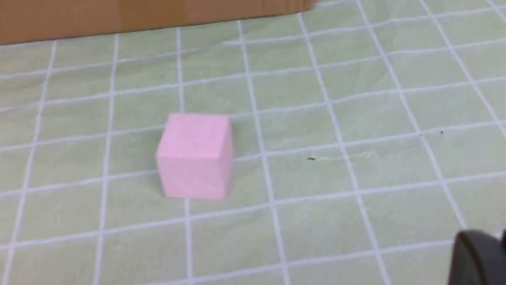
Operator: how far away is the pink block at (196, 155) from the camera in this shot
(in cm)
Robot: Maybe 33.1 centimetres.
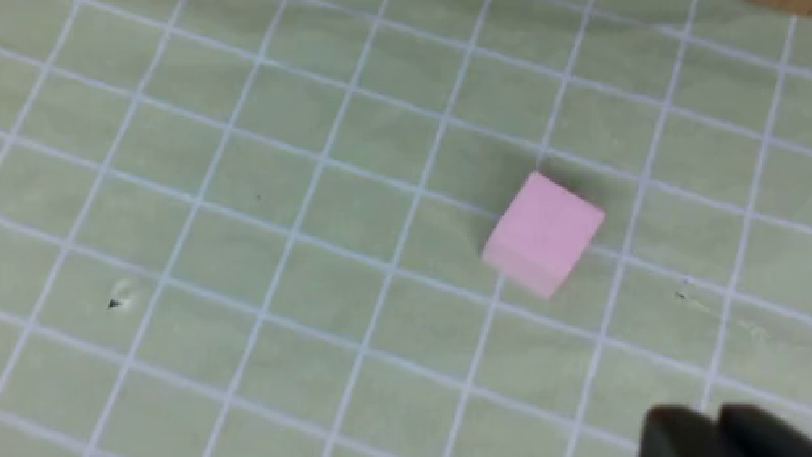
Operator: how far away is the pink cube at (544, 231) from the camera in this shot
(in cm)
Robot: Maybe 40.3 centimetres.
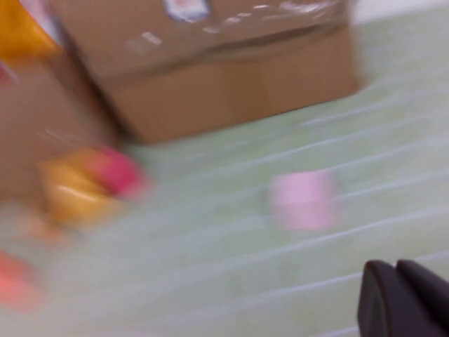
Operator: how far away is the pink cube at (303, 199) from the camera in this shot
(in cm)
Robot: Maybe 33.4 centimetres.
